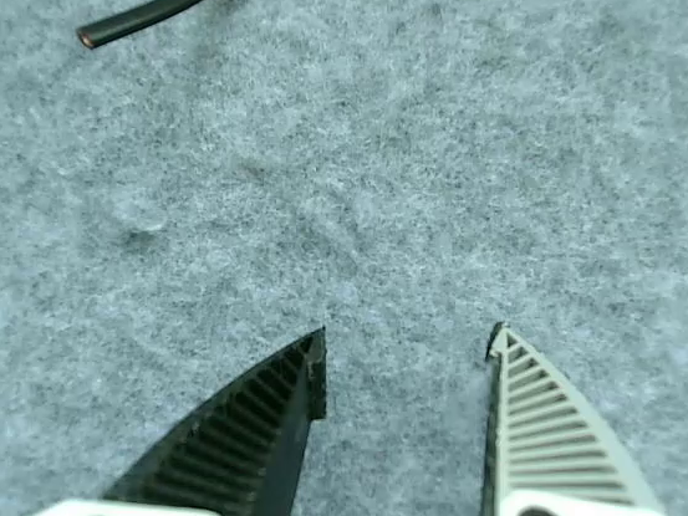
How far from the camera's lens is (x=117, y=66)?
0.144 metres

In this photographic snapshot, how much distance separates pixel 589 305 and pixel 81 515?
114 millimetres

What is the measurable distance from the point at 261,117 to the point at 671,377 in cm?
11.8

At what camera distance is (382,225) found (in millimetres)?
139

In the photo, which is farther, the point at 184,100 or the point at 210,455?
the point at 184,100

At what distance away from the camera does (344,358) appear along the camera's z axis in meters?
0.138

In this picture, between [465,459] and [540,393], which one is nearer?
[540,393]

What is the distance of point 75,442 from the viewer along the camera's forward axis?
0.465ft

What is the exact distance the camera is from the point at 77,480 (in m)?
0.141

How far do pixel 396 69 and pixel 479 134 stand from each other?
0.087ft

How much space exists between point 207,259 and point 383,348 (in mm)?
49

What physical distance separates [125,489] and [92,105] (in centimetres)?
10.0

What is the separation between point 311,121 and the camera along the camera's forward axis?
5.55 inches

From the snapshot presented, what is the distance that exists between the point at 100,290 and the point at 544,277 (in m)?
0.110

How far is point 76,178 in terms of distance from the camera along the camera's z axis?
0.145 metres

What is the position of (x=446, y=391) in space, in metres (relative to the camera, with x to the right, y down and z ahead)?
(0.025, 0.032, 0.136)

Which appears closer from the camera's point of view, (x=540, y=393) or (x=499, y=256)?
(x=540, y=393)

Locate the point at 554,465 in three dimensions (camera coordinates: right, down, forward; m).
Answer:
(0.033, 0.032, 0.087)

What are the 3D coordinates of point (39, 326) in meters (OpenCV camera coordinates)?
(-0.077, 0.017, 0.143)

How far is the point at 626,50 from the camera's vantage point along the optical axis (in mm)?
138

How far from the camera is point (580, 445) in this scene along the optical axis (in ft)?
0.294
